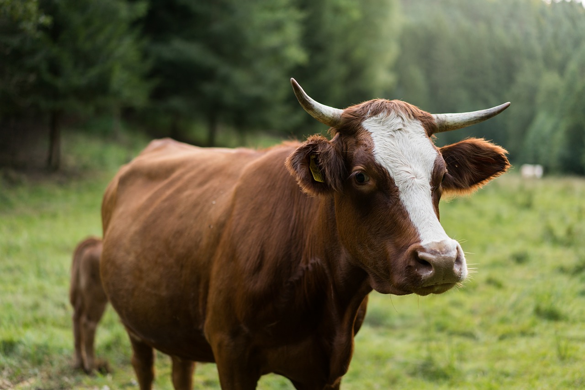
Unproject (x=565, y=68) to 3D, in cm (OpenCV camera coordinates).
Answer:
(367, -170, 708)

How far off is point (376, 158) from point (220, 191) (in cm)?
140

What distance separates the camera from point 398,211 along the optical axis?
2.47m

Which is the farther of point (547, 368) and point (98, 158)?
point (98, 158)

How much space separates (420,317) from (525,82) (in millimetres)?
6910

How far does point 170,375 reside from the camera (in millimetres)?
5336

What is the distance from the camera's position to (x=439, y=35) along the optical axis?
38531mm

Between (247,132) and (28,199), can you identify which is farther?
(247,132)

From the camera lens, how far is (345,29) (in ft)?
98.9

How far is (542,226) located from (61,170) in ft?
37.7

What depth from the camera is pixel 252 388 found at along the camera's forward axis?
3.07 m

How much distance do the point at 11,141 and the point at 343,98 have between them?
2109 centimetres

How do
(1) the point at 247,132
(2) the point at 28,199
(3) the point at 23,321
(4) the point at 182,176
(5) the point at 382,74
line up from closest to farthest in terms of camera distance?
(4) the point at 182,176
(3) the point at 23,321
(2) the point at 28,199
(1) the point at 247,132
(5) the point at 382,74

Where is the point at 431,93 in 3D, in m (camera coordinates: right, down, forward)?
(9.91, -7.25, 37.66)

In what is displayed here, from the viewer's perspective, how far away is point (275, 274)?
2.94m

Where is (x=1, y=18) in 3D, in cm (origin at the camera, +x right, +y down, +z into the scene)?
(-385, -234, 698)

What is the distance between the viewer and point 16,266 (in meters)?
7.38

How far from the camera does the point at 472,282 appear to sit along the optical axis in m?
7.70

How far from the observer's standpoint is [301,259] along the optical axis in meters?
2.99

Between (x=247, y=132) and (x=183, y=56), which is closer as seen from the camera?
(x=183, y=56)

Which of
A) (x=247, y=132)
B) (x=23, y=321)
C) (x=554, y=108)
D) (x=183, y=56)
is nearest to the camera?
(x=23, y=321)

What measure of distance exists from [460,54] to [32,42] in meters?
27.2

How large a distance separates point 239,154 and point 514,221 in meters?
8.54
